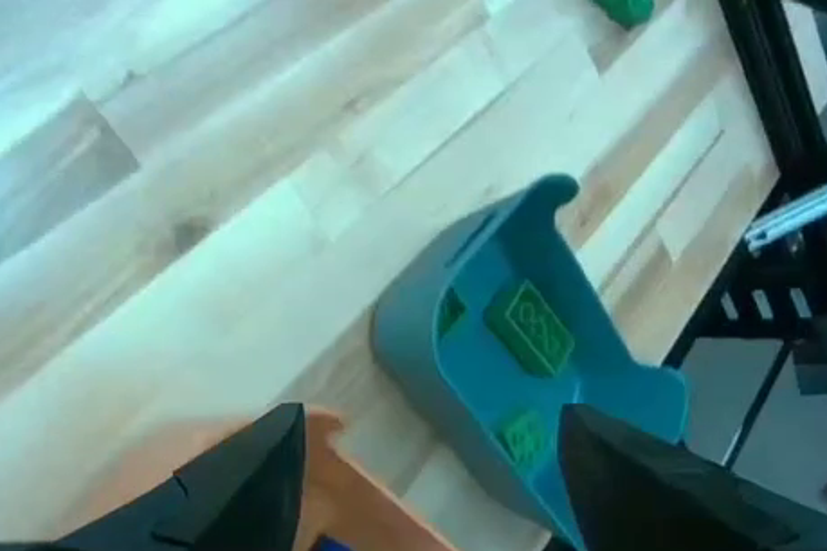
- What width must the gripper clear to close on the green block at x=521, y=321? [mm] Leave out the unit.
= 40
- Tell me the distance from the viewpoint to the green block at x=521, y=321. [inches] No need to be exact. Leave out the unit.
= 15
